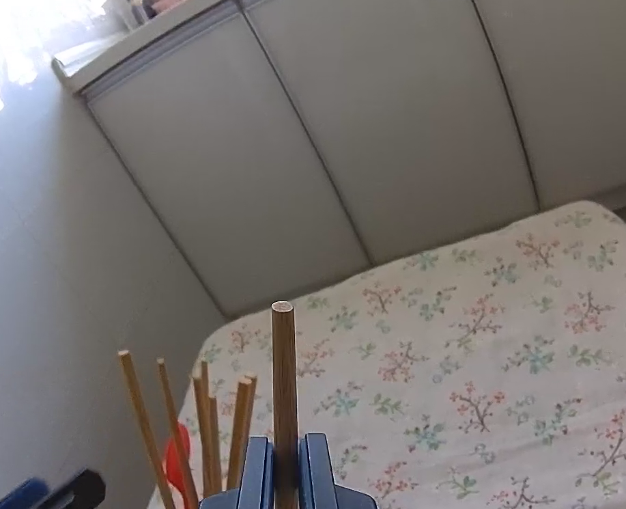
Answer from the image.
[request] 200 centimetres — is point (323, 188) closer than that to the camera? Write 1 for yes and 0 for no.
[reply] 1
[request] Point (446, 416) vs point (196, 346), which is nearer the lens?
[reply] Point (446, 416).
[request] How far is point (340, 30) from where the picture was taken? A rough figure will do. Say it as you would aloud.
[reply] Eighty-seven centimetres.
